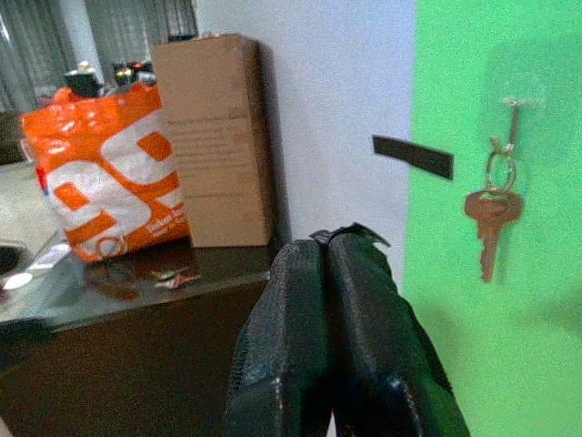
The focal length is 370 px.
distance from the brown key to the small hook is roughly 0.06 meters
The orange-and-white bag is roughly 0.28 meters across.
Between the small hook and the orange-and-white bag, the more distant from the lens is the orange-and-white bag.
